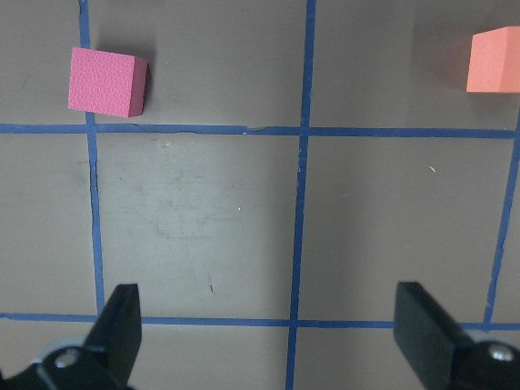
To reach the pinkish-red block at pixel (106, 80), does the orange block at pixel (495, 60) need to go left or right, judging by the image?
left
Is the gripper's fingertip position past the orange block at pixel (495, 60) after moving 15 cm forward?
No.
